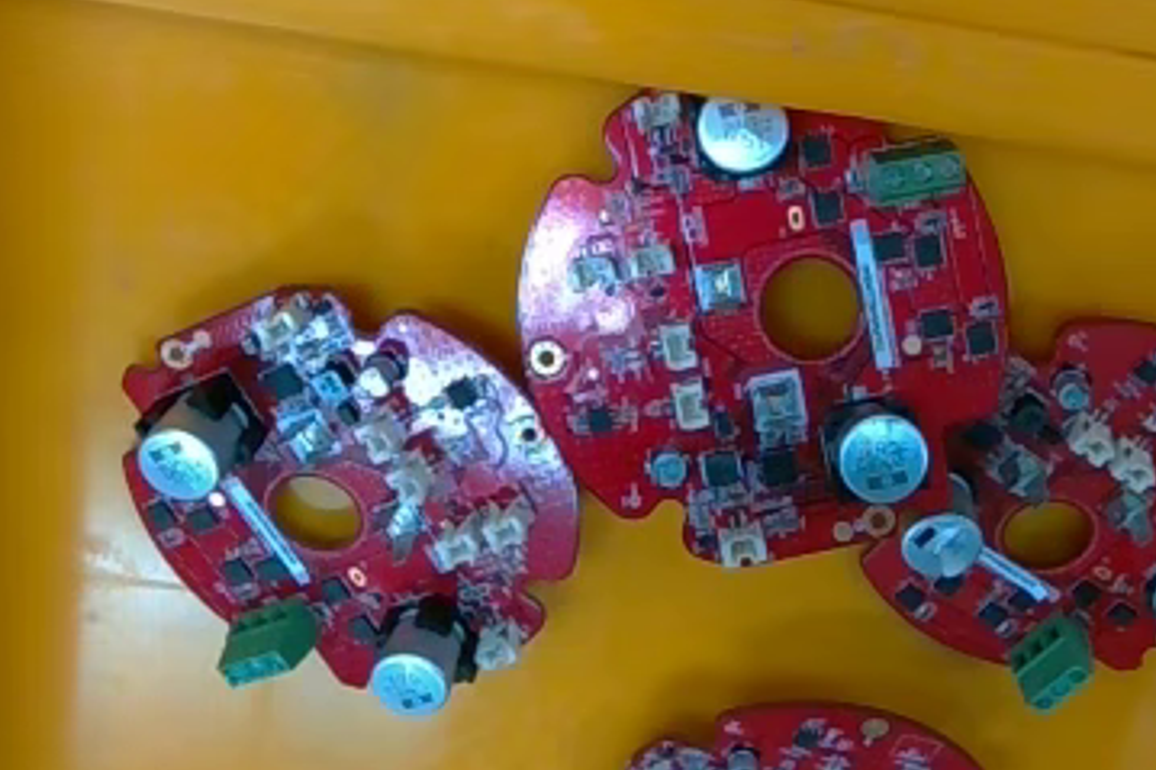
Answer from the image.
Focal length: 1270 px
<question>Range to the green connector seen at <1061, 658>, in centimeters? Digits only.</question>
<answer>27.3</answer>
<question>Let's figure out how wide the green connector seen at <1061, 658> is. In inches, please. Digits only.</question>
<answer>0.7</answer>
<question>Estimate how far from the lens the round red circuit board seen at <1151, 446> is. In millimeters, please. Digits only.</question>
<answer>254</answer>
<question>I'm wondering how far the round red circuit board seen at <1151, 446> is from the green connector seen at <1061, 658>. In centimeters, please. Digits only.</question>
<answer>5.4</answer>
